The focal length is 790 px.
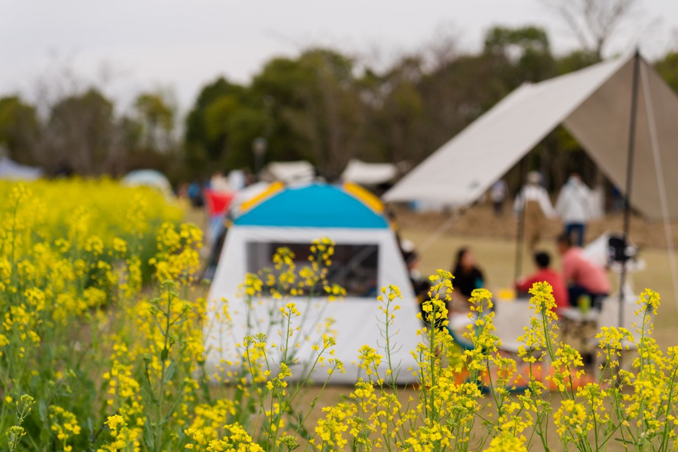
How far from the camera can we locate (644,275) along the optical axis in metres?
13.0

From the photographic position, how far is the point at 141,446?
344 cm

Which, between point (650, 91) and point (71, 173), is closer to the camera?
point (650, 91)

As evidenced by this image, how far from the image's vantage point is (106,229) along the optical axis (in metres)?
8.48

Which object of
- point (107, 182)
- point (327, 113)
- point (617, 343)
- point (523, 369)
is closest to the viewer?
point (617, 343)

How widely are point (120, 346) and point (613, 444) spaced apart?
8.78 feet

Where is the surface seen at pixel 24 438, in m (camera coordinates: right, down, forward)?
(-1.35, 0.91, 3.39)

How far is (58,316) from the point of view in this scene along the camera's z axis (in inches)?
150

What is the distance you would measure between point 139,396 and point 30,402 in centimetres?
84

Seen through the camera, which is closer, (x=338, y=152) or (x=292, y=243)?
(x=292, y=243)

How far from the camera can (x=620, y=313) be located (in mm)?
5913

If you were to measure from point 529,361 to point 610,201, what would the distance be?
2988 centimetres

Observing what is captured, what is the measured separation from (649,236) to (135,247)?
17.2 metres

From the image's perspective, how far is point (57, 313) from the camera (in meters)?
3.79

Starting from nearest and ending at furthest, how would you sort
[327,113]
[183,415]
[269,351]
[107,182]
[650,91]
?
[269,351] < [183,415] < [650,91] < [107,182] < [327,113]

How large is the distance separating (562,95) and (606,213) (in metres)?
22.4

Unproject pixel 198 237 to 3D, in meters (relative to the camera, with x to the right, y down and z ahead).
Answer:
(-0.56, 0.05, 3.16)

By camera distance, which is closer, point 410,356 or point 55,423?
point 55,423

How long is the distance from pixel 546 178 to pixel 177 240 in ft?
114

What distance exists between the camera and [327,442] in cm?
261

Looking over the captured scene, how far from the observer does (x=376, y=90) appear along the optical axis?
39053 millimetres

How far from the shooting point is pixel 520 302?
625cm

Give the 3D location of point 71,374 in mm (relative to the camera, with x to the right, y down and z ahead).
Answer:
(-978, 542, 2892)
